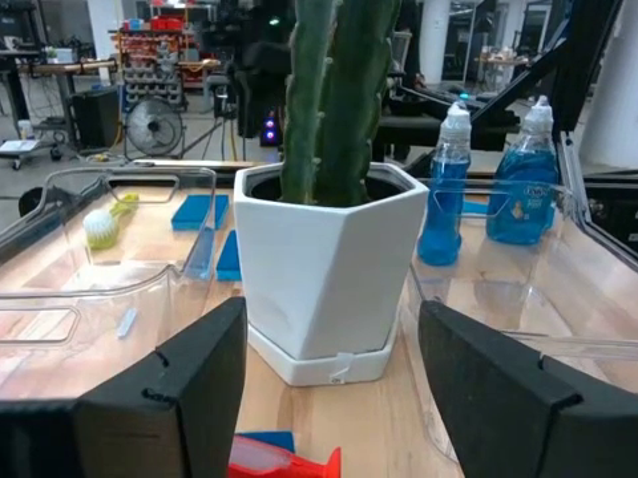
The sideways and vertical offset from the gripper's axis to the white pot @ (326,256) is 0.007 m right and 0.047 m down.
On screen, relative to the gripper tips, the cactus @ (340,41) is higher.
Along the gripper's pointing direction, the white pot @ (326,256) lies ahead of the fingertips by 0.157 m.
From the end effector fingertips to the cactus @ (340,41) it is 0.188 m.
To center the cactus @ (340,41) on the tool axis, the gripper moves 0.013 m right and 0.079 m up.
